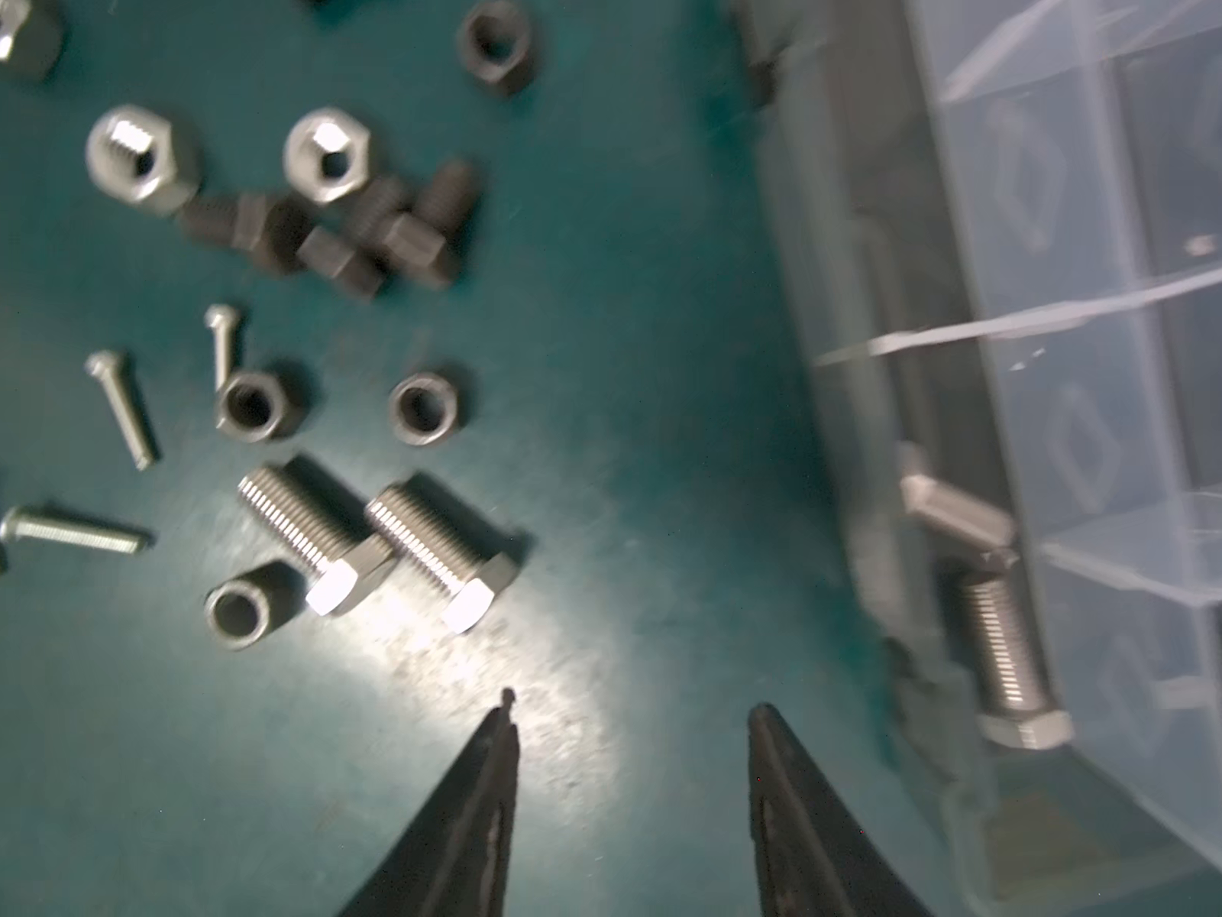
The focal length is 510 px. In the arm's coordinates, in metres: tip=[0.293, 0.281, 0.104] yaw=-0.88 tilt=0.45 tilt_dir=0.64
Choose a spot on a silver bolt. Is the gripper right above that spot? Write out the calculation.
Silver bolt: pixel (24, 523)
Where the gripper would land: (615, 589)
Error right in the image ≈ -0.198 m
Error up in the image ≈ 0.024 m
Image right, in the arm's axes = (cos(yaw), sin(yaw)) = (cos(-0.88), sin(-0.88)) = (0.637, -0.771)
Image up, in the arm's axes = (-sin(yaw), cos(yaw)) = (0.771, 0.637)
Move = error right · image right + error up · image up = -0.198 · (0.637, -0.771) + 0.024 · (0.771, 0.637) = (-0.108, 0.168) m
Target = tip + move = (0.293, 0.281) + (-0.108, 0.168) = (0.185, 0.449) m
Length of the move = √((-0.108)² + 0.168²) = 0.200 m
Lined up (within 0.02 m)? 0.200 ≥ 0.02, so no
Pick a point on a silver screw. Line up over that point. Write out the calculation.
Silver screw: pixel (105, 364)
Where the gripper would land: (615, 589)
Error right in the image ≈ -0.169 m
Error up in the image ≈ 0.073 m
Image right, in the arm's axes = (cos(yaw), sin(yaw)) = (cos(-0.88), sin(-0.88)) = (0.637, -0.771)
Image up, in the arm's axes = (-sin(yaw), cos(yaw)) = (0.771, 0.637)
Move = error right · image right + error up · image up = -0.169 · (0.637, -0.771) + 0.073 · (0.771, 0.637) = (-0.051, 0.177) m
Target = tip + move = (0.293, 0.281) + (-0.051, 0.177) = (0.242, 0.458) m
Length of the move = √((-0.051)² + 0.177²) = 0.184 m
Lined up before moving (within 0.02 m)? 0.184 ≥ 0.02, so no
